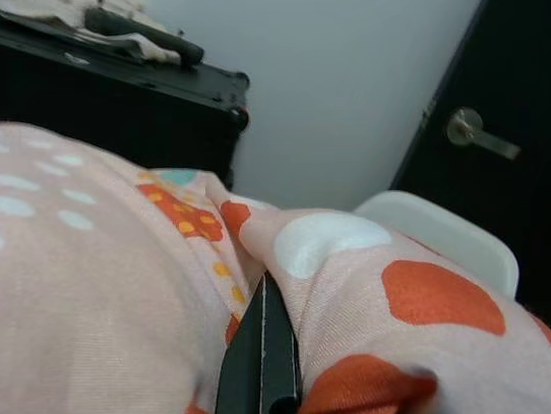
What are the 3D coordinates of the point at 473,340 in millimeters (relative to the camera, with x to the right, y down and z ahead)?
(30, 20, 63)

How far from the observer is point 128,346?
68 mm

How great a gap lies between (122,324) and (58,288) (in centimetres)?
1.2

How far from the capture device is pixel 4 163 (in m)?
0.095

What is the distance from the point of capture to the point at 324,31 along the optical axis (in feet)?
2.966

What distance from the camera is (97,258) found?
0.077 m

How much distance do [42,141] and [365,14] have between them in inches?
35.49

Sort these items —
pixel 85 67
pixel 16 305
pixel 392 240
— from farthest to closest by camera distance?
pixel 85 67 → pixel 392 240 → pixel 16 305

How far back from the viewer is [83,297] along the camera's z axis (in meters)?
0.069

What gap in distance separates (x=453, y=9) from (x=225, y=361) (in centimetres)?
100.6

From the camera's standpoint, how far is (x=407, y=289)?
0.070 metres

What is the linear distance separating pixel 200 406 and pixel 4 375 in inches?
1.18

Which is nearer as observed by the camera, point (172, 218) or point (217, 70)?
point (172, 218)

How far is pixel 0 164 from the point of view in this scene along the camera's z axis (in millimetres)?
93

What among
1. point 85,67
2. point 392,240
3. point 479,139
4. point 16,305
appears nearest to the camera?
point 16,305

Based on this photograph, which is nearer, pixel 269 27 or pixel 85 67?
pixel 85 67

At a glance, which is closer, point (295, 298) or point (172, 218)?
point (295, 298)

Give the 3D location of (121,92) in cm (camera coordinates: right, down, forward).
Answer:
(-21.0, -15.6, 56.7)

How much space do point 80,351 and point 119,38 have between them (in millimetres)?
702

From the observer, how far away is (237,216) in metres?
0.135

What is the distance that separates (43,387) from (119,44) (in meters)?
0.705

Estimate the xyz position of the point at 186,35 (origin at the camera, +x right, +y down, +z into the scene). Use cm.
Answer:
(-19.5, -37.5, 91.4)

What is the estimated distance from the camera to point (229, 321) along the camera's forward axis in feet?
0.315
